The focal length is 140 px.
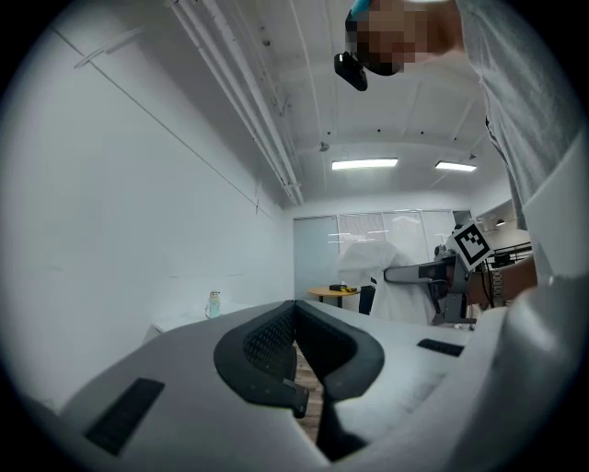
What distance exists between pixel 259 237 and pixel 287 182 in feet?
3.888

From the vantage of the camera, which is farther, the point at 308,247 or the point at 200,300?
the point at 308,247

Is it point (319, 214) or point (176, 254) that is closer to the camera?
point (176, 254)

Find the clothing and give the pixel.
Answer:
[368,272]

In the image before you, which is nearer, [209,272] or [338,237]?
[209,272]

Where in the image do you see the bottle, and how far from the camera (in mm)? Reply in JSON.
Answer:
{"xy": [213, 301], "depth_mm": 888}

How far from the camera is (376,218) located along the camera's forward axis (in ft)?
10.029

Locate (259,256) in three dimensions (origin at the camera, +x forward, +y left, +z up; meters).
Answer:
(2.165, 0.559, -0.382)

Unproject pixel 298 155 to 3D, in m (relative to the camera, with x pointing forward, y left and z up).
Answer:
(2.975, -0.111, 1.807)

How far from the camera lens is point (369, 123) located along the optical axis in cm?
217.2

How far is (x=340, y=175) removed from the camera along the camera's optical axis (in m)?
3.469

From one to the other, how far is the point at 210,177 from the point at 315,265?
8.858 feet

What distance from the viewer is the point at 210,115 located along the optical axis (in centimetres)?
118.2

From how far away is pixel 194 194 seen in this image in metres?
1.069

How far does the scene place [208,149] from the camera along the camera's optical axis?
1.219 m

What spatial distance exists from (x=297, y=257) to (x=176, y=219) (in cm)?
270.7

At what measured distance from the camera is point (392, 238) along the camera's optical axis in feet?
9.431

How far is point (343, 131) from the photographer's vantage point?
96.30 inches

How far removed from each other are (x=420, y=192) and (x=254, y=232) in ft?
13.914
